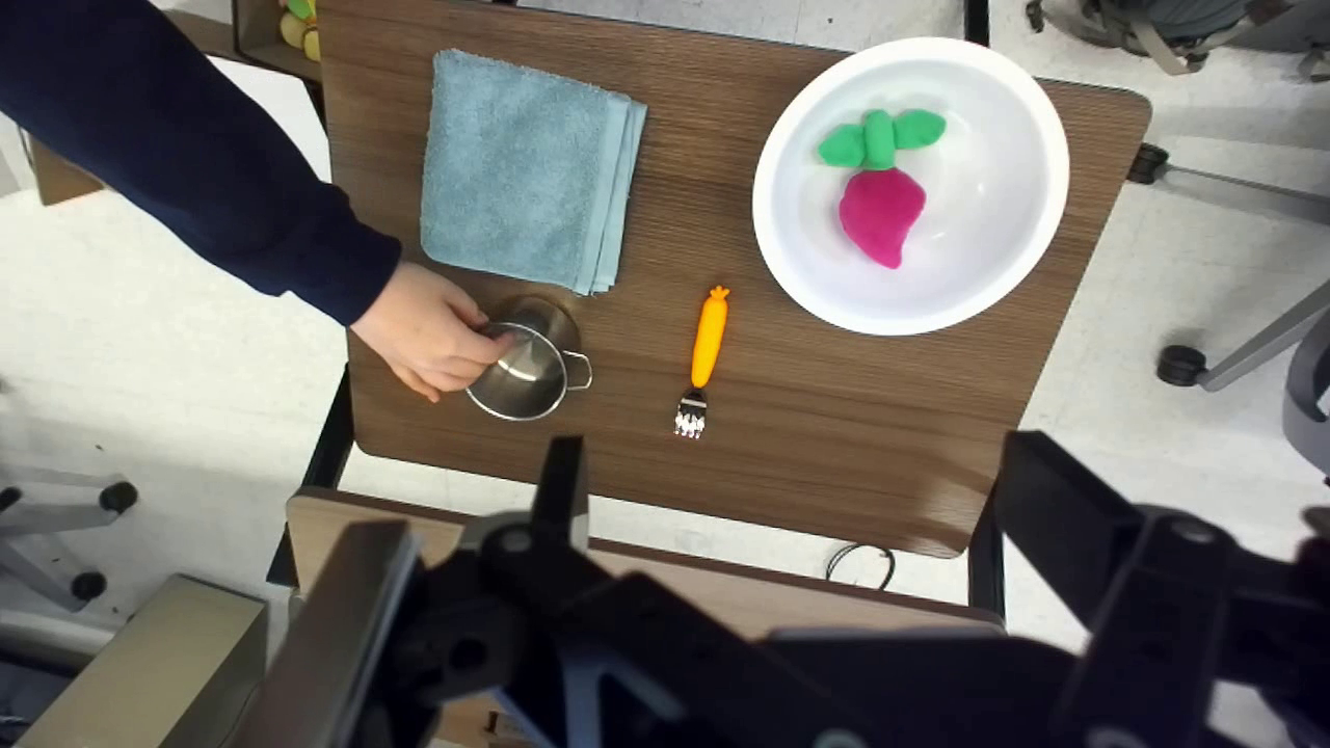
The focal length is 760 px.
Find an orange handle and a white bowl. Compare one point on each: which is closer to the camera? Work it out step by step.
Orange handle: pixel (713, 308), depth ≈ 64.4 cm
White bowl: pixel (990, 172), depth ≈ 54.6 cm
Compare the depths: 54.6 < 64.4
Closer to the camera: white bowl
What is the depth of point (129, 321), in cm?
163.2
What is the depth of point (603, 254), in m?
0.624
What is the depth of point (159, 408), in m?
1.746
